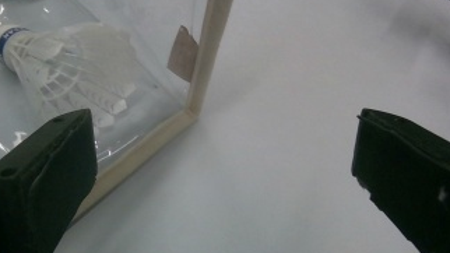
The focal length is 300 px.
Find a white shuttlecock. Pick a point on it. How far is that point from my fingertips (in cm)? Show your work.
Where the fingertips would meet: pixel (222, 122), depth ≈ 11.2 cm
White shuttlecock: pixel (73, 63), depth ≈ 16.4 cm
Ahead = object depth - fingertip depth = 16.4 - 11.2 = 5.2 cm
Right of the fingertips ≈ -7.6 cm
Down from the fingertips ≈ -2.9 cm
Distance = √(ahead² + right² + down²) = √(5.2² + (-7.6)² + (-2.9)²) = 9.7 cm
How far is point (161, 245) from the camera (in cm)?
14.6
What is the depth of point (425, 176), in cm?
6.7
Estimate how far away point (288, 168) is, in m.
0.197
